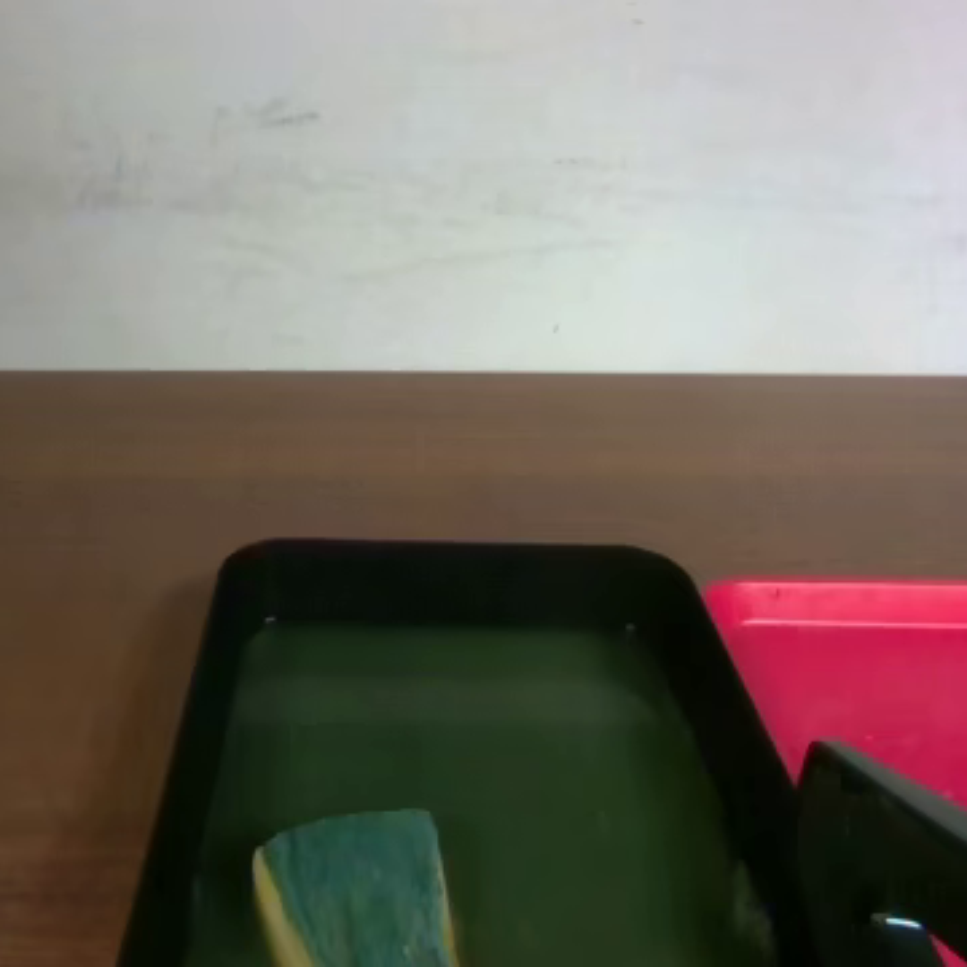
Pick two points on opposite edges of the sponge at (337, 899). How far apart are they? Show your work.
Actual span ≈ 5.2 cm
Opposite edges: (257, 911), (444, 884)
Span in the image = √((444 − 257)² + (911 − 884)²) = 189 px
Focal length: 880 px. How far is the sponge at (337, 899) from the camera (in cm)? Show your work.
Depth = focal length × actual span / span in the image = 880 × 5.2 / 189 = 24.2 cm
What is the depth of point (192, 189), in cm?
57.7
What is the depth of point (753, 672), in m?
0.357
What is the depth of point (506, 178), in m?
0.573
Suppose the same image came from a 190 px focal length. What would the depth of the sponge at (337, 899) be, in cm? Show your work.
Depth = focal length × actual span / span in the image = 190 × 5.2 / 189 = 5.2 cm
